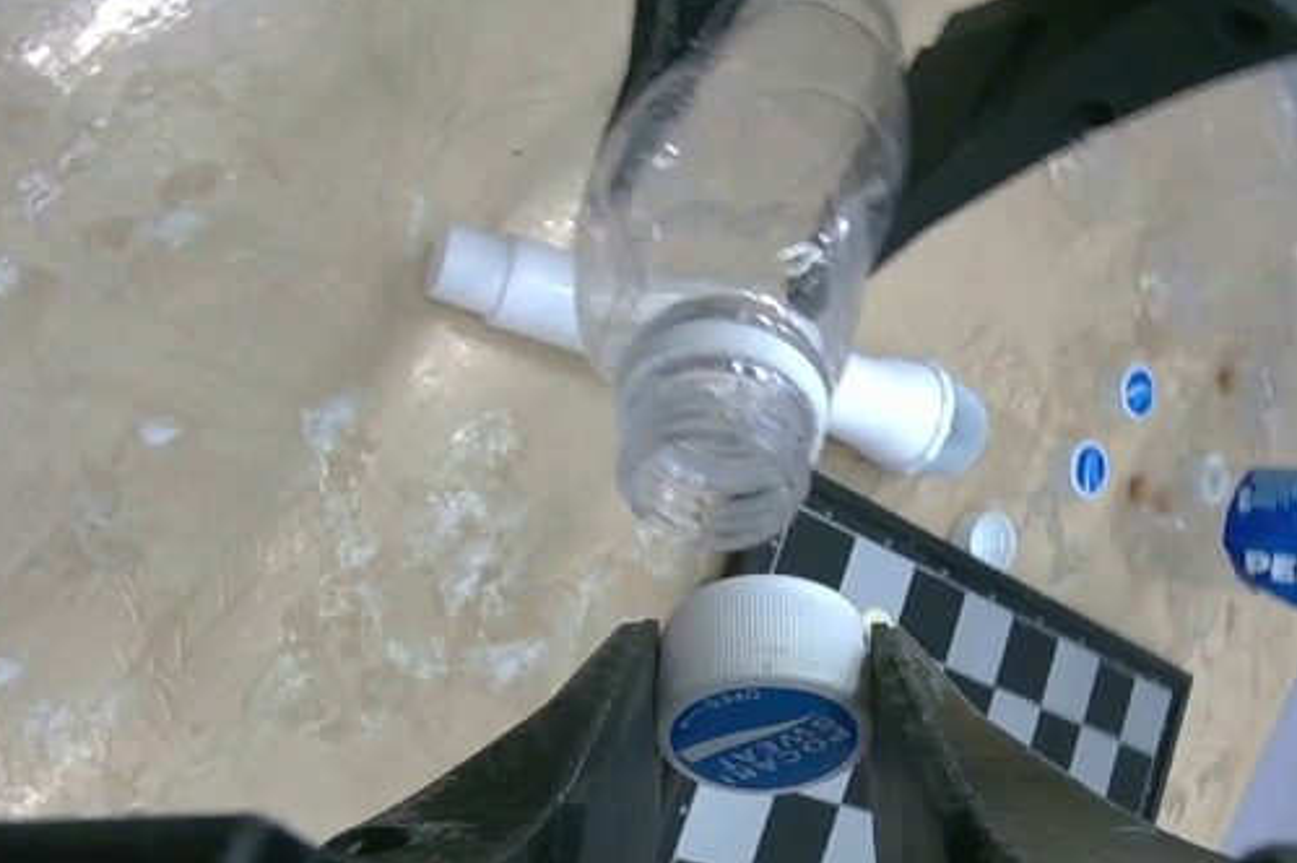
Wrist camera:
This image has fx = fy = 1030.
Q: Edge to edge, how wide is the cap at (765,713)? (Unit: inches) Leave out the unit.
A: 1.0
Q: distance from the bottle at (742,193) to the cap at (765,713)? (Unit: inches) Leave out the unit.
A: 3.1
